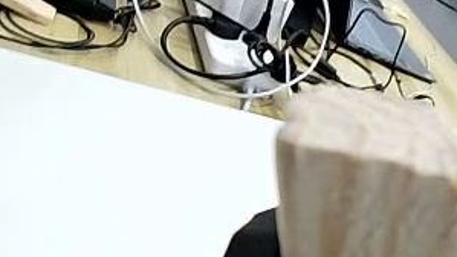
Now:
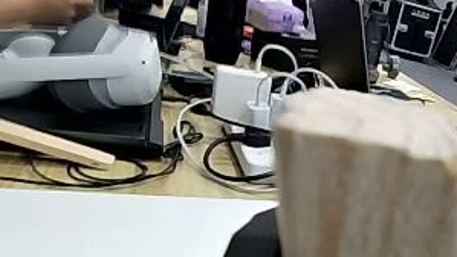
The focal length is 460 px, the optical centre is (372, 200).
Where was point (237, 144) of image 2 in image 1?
[201, 29]
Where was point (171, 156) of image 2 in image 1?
[123, 24]
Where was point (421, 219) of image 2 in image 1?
moved
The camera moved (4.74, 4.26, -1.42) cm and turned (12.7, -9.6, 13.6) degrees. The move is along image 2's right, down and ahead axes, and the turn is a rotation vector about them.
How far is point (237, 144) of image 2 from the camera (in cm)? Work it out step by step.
Match in image 1: (201, 29)
Lens distortion: small
Corrected for the turn = (201, 29) rotated by (-12.7, 9.6, -13.6) degrees = (269, 174)
Disparity in x = 269 − 237 = 32 px
Pixels from centre = 269 − 372 = -103 px
Depth = (focal length × move right − pixels from centre × move ahead) / disparity = (460 × 4.74 − (-103) × (-1.42)) / 32 = (2180.4 − 146.26) / 32 = 2034.14 / 32 = 63.6 cm
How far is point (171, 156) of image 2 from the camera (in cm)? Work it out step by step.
Match in image 1: (123, 24)
Lens distortion: small
Corrected for the turn = (123, 24) rotated by (-12.7, 9.6, -13.6) degrees = (204, 188)
Disparity in x = 204 − 171 = 33 px
Pixels from centre = 204 − 372 = -168 px
Depth = (focal length × move right − pixels from centre × move ahead) / disparity = (460 × 4.74 − (-168) × (-1.42)) / 33 = (2180.4 − 238.56) / 33 = 1941.84 / 33 = 58.8 cm
